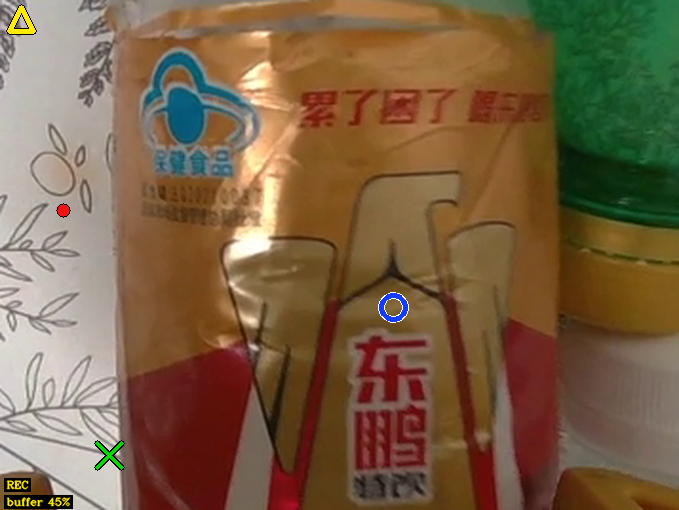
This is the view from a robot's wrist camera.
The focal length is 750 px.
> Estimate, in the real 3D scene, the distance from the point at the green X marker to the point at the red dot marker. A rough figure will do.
About 48mm, straight-line.
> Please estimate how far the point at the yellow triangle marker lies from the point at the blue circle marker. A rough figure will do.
The distance is about 83mm.
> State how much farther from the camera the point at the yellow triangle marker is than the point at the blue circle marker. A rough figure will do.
Around 41mm, I think.
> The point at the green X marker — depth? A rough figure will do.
Its depth is about 141mm.
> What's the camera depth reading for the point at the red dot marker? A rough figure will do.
Close to 128mm.
